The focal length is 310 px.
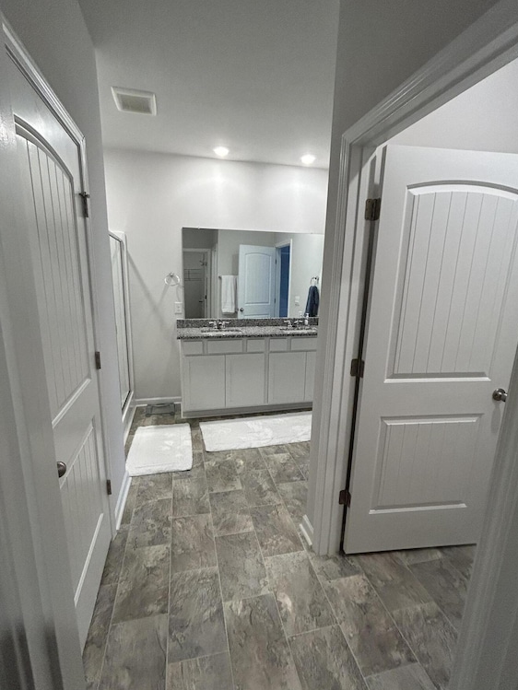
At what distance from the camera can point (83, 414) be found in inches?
49.6

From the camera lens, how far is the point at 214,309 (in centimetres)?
344

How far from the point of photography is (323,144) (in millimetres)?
2743

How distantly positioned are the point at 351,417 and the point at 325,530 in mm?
631

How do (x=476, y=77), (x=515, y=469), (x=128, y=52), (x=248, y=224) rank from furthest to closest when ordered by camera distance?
(x=248, y=224) → (x=128, y=52) → (x=476, y=77) → (x=515, y=469)

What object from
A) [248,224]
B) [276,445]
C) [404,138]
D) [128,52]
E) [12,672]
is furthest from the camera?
[248,224]

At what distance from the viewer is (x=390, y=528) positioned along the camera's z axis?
1.63 meters

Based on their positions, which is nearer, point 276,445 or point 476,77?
point 476,77

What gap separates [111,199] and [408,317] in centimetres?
295

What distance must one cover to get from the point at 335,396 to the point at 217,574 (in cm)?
106

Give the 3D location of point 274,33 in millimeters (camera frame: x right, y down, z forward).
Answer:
(72, -1542, 1535)

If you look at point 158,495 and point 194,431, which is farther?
point 194,431

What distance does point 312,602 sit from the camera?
1.39 meters

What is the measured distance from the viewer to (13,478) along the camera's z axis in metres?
0.38

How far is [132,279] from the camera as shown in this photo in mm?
3204

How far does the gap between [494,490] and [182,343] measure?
257 cm

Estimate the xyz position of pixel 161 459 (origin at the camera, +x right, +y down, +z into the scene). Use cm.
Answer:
(-79, 92, 245)

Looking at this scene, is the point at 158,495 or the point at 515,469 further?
the point at 158,495

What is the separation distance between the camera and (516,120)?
139 cm

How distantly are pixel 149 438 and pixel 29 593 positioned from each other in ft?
8.21

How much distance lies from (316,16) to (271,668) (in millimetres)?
2765

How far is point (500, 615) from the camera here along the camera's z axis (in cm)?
59

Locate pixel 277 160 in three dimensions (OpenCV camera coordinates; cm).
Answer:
(19, -189, 317)
